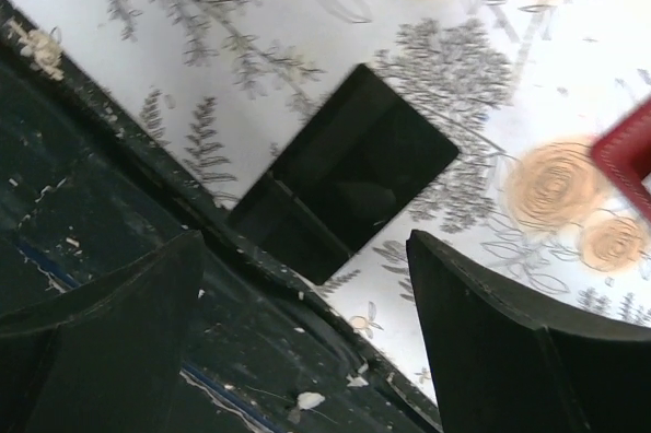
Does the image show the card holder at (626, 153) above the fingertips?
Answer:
Yes.
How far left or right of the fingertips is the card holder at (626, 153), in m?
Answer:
Close to 0.121 m right.
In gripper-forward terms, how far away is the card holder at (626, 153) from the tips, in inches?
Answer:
Around 1.2 in to go.
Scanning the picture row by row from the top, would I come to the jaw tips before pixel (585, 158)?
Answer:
No.
